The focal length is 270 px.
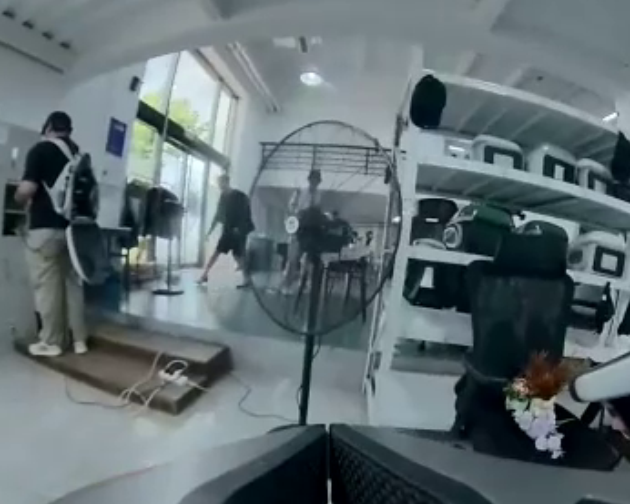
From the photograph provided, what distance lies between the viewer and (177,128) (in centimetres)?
472.4

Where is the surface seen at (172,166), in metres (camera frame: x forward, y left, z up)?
(4.795, 2.635, 1.633)

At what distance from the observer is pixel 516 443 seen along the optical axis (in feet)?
2.084

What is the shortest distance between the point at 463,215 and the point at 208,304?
8.233 feet

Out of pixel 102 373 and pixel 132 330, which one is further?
pixel 132 330

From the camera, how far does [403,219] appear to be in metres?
1.169

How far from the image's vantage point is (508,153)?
49.26 inches

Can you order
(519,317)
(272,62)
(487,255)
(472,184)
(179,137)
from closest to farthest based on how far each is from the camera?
(519,317)
(487,255)
(472,184)
(179,137)
(272,62)

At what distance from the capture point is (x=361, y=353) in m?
1.845

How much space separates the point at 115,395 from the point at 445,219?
2496mm

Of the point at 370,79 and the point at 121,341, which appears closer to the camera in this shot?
the point at 121,341

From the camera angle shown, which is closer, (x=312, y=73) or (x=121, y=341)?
(x=121, y=341)

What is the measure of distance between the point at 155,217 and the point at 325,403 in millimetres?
3344

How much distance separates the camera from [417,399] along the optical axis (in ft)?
4.610

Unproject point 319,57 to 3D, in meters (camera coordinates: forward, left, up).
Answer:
(5.939, -0.076, 4.621)

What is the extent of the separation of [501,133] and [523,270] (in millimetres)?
1035

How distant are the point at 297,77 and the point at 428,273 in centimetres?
683.9

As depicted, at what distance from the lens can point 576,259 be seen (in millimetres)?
1195

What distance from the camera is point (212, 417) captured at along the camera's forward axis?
4.417 feet

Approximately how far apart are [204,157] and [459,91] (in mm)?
5686

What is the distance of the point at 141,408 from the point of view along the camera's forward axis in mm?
1308

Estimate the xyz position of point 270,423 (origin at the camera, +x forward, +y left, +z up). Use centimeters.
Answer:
(136.4, 26.1, -96.0)

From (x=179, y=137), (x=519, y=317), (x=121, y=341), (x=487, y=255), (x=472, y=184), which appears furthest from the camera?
(x=179, y=137)
